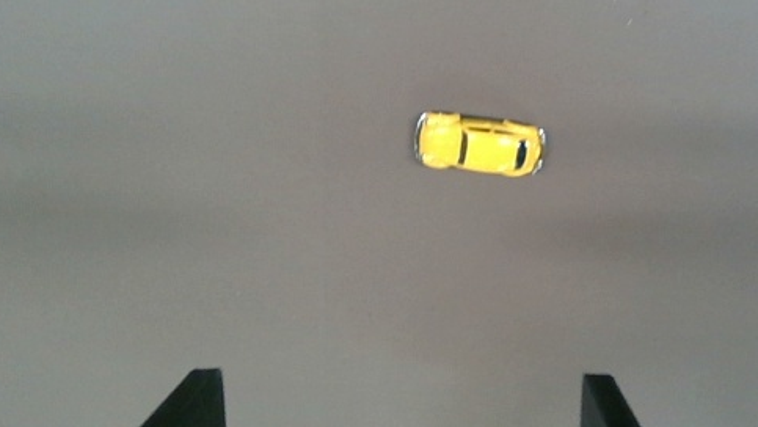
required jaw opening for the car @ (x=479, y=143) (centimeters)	4.4
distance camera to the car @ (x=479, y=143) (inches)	20.0
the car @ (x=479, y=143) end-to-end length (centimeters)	10.9
